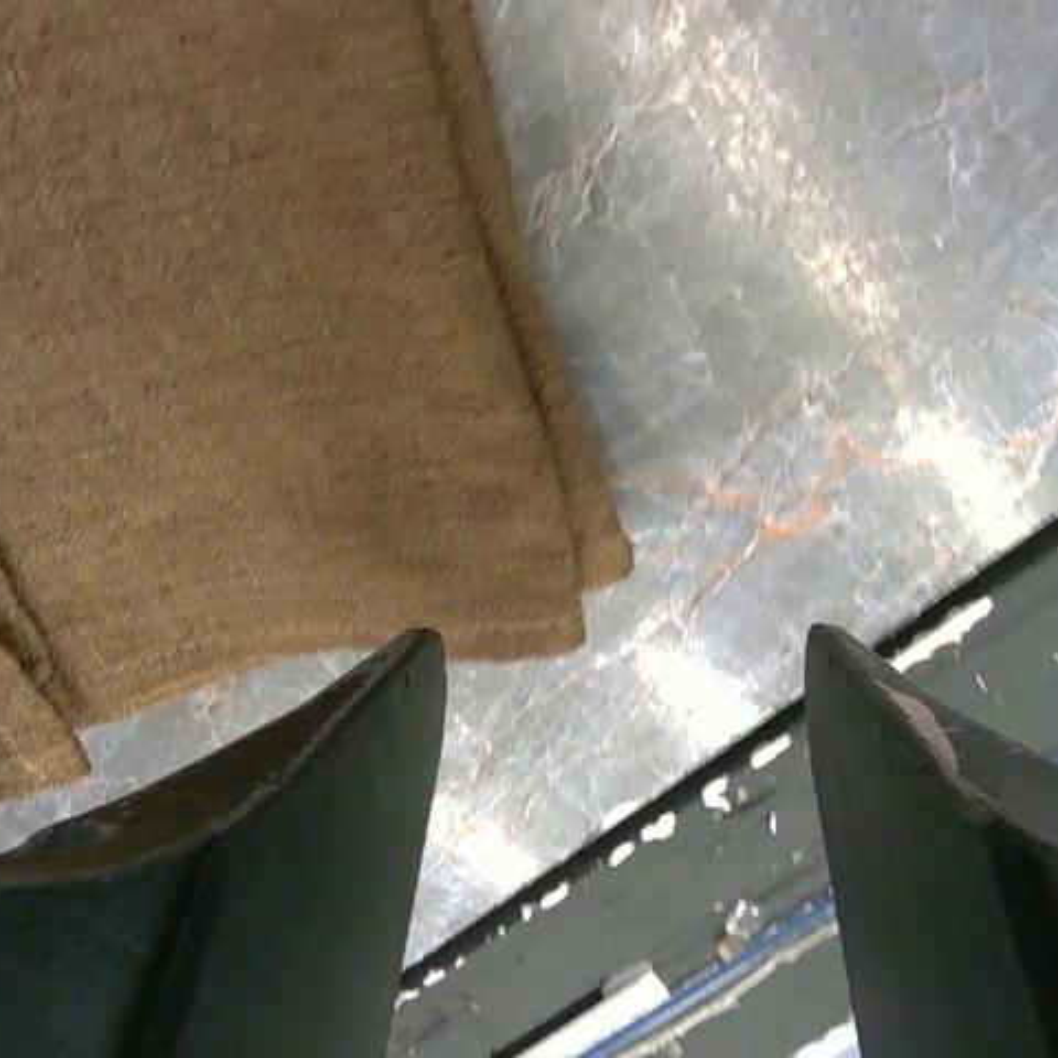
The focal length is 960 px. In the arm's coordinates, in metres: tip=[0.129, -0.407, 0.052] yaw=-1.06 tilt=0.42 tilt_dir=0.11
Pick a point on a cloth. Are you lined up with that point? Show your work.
Cloth: pixel (133, 430)
Going straight down, the gripper lands at: (589, 542)
Gap right in the picture ≈ -0.075 m
Gap up in the picture ≈ 0.028 m
Picture right, in the arm's axes = (cos(yaw), sin(yaw)) = (cos(-1.06), sin(-1.06)) = (0.489, -0.872)
Picture up, in the arm's axes = (-sin(yaw), cos(yaw)) = (0.872, 0.489)
Move = gap right × picture right + gap up × picture up = -0.075 × (0.489, -0.872) + 0.028 × (0.872, 0.489) = (-0.012, 0.079) m
Goal = tip + move = (0.129, -0.407) + (-0.012, 0.079) = (0.117, -0.328) m
Length of the move = √((-0.012)² + 0.079²) = 0.080 m
Lined up (within 0.02 m)? 0.080 ≥ 0.02, so no
